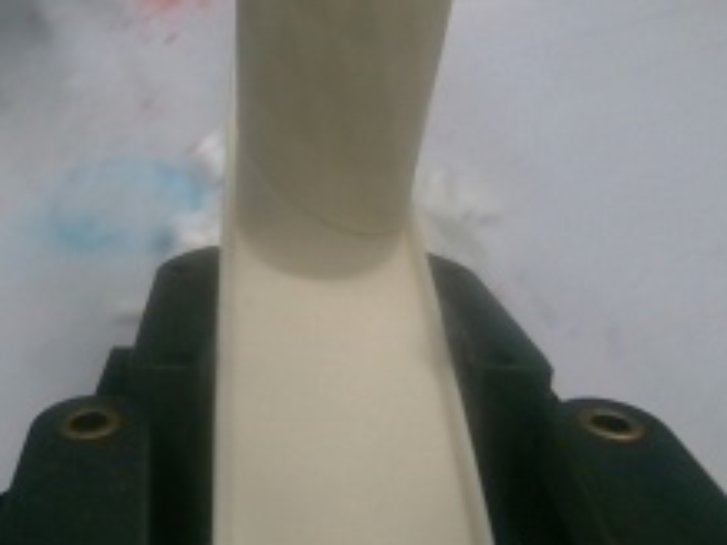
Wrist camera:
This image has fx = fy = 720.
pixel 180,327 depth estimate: 85 millimeters.
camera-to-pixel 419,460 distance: 78 millimeters.
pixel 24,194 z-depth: 221 millimeters.
